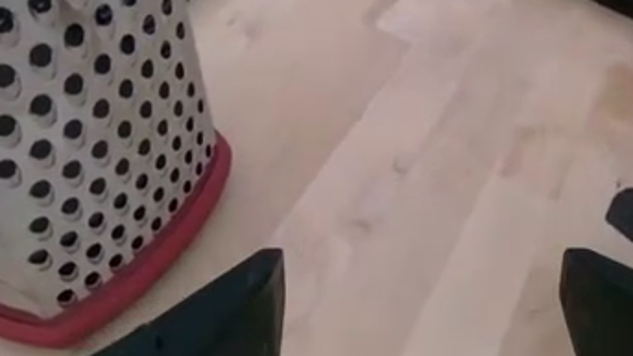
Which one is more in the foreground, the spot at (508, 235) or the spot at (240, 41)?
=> The spot at (508, 235).
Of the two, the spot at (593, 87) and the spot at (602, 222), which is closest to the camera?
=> The spot at (602, 222).
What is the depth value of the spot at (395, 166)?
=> 15 inches.
